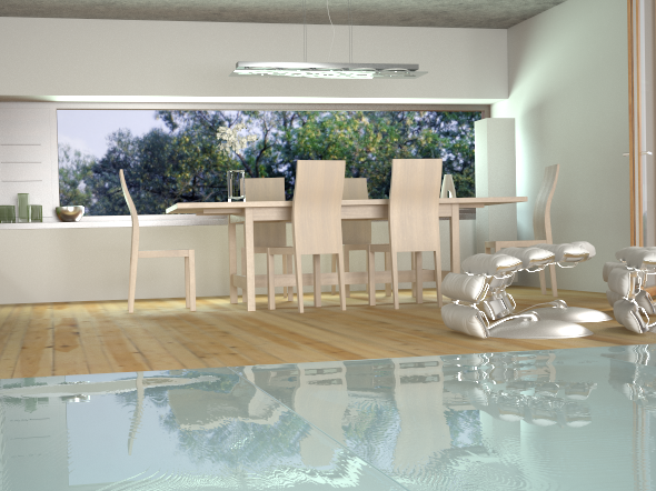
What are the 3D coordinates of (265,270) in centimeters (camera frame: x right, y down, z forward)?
(-57, 23, 893)

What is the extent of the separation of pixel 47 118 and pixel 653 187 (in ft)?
16.9

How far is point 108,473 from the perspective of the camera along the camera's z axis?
6.79ft

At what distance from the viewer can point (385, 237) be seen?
9.24 meters

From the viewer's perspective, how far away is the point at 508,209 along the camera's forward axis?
9120mm

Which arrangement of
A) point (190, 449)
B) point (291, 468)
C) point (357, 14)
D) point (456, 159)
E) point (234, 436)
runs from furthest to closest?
point (456, 159) → point (357, 14) → point (234, 436) → point (190, 449) → point (291, 468)

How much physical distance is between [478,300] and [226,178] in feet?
16.6

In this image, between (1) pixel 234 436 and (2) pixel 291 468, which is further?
(1) pixel 234 436

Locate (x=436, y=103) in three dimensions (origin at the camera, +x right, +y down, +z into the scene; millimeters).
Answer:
(1057, -1387, 9768)

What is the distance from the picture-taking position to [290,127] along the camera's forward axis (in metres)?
9.43

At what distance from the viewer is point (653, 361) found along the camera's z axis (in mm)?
3744

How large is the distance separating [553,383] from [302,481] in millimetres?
1478

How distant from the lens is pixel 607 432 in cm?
243

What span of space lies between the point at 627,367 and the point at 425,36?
6.23 metres

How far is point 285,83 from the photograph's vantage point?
8.98m

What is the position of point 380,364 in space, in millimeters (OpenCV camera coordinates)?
(202, 459, 3791)

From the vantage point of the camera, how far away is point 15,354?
4.38m

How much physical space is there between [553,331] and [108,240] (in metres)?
4.91

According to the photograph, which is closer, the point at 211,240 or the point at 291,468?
the point at 291,468

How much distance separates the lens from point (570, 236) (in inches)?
335

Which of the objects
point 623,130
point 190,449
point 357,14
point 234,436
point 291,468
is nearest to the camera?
point 291,468

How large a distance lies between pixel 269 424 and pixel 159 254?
14.7 ft

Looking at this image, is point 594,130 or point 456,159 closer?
point 594,130
